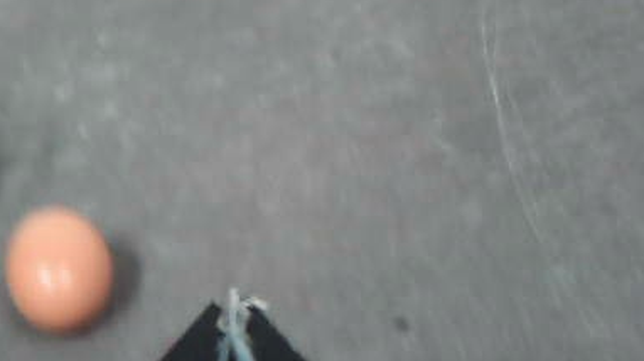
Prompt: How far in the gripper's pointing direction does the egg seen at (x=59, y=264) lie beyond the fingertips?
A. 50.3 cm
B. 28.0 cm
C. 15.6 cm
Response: C

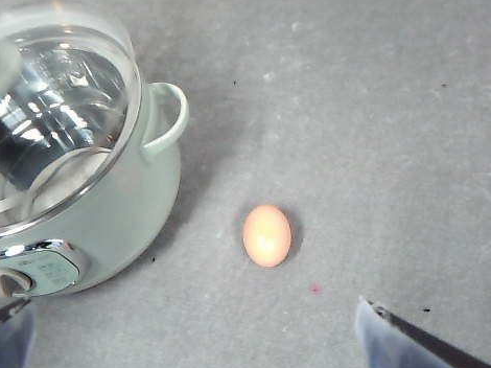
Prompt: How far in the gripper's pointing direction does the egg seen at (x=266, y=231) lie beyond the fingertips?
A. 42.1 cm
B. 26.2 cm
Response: B

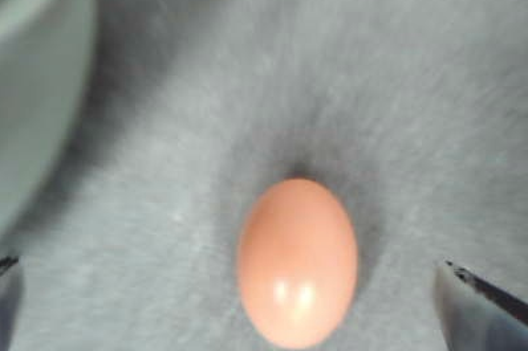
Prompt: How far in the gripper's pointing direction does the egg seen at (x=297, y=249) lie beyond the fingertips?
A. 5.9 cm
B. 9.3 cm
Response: A

